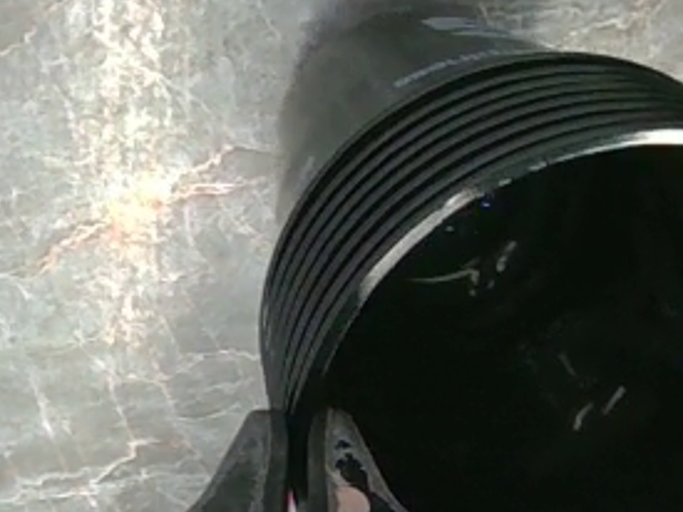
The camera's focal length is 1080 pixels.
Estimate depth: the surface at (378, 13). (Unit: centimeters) 25.4
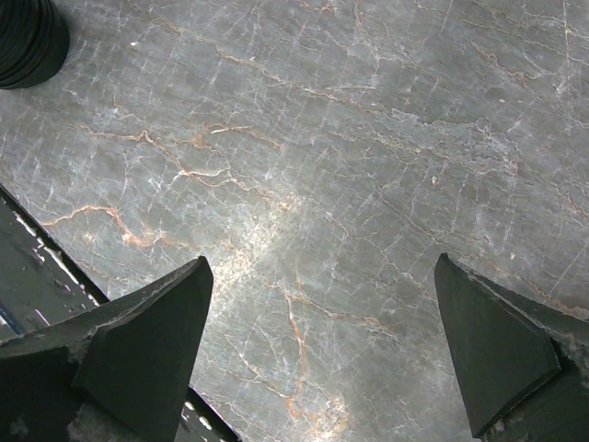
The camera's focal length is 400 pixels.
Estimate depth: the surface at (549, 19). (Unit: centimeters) 26.9
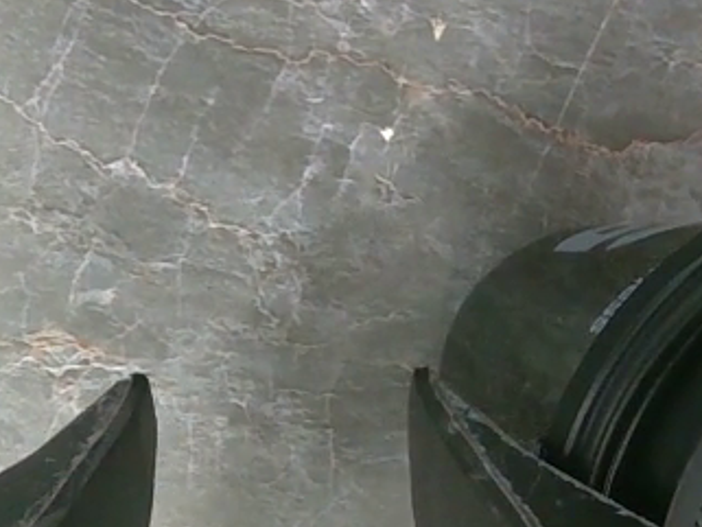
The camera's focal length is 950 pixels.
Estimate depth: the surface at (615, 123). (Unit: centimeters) 21.0
